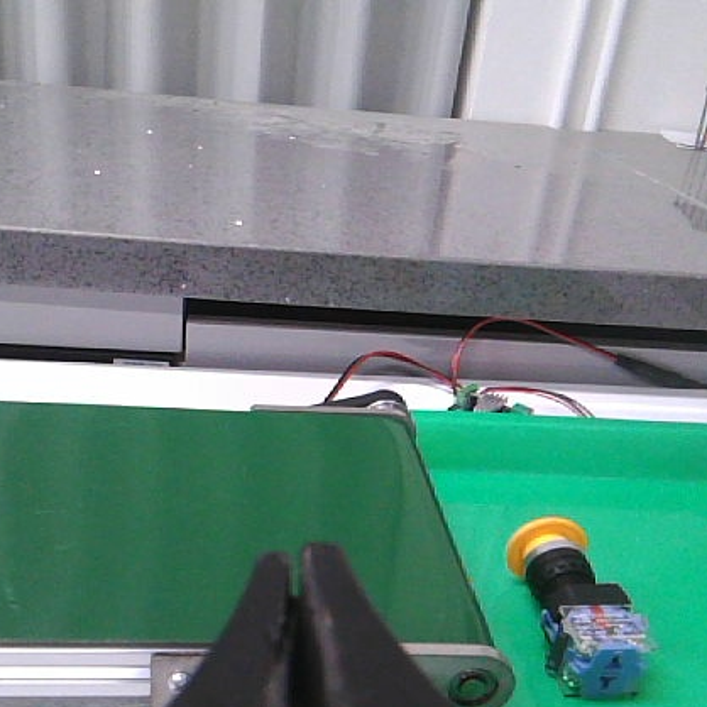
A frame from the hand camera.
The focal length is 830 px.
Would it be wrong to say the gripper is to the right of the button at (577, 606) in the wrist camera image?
Yes.
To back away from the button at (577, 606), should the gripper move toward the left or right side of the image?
Left.
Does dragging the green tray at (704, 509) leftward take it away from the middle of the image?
No.
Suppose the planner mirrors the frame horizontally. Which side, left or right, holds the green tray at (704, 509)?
Left.
